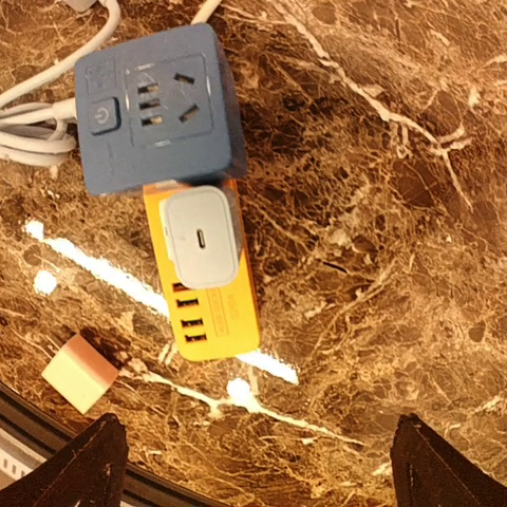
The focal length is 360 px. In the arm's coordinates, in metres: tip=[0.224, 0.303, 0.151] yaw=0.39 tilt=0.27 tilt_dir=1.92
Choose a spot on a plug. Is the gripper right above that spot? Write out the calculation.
Plug: at (160, 118)
Where the gripper would land: (258, 312)
Offset right in the picture ≈ -0.037 m
Offset up in the picture ≈ 0.095 m
Picture right, in the arm's axes = (cos(yaw), sin(yaw)) = (cos(0.39), sin(0.39)) = (0.925, 0.380)
Picture up, in the arm's axes = (-sin(yaw), cos(yaw)) = (-0.380, 0.925)
Move = offset right * picture right + offset up * picture up = -0.037 * (0.925, 0.380) + 0.095 * (-0.380, 0.925) = (-0.070, 0.074) m
New position = tip + move = (0.224, 0.303) + (-0.070, 0.074) = (0.154, 0.377) m
Length of the move = sqrt((-0.070)^2 + 0.074^2) = 0.102 m
Lined up (within 0.02 m)? 0.102 >= 0.02, so no
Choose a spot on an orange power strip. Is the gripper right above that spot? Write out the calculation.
Orange power strip: at (213, 321)
Where the gripper would land: (258, 312)
Offset right in the picture ≈ -0.026 m
Offset up in the picture ≈ -0.005 m
Picture right, in the arm's axes = (cos(yaw), sin(yaw)) = (cos(0.39), sin(0.39)) = (0.925, 0.380)
Picture up, in the arm's axes = (-sin(yaw), cos(yaw)) = (-0.380, 0.925)
Move = offset right * picture right + offset up * picture up = -0.026 * (0.925, 0.380) + (-0.005) * (-0.380, 0.925) = (-0.022, -0.015) m
New position = tip + move = (0.224, 0.303) + (-0.022, -0.015) = (0.202, 0.288) m
Length of the move = sqrt((-0.022)^2 + (-0.015)^2) = 0.027 m
Lined up (within 0.02 m)? 0.027 >= 0.02, so no
